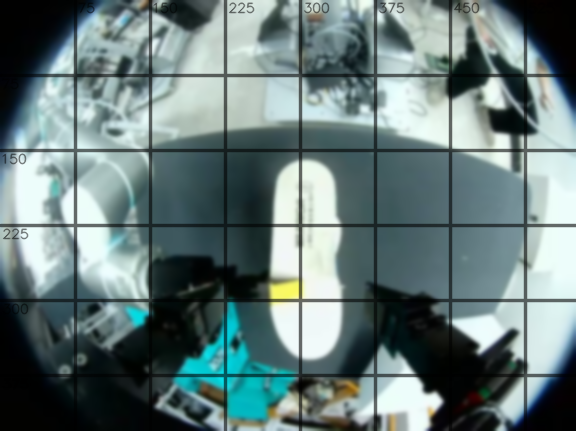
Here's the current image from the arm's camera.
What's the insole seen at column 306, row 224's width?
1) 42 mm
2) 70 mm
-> 2)
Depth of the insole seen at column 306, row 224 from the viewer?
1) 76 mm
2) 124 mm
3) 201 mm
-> 3)
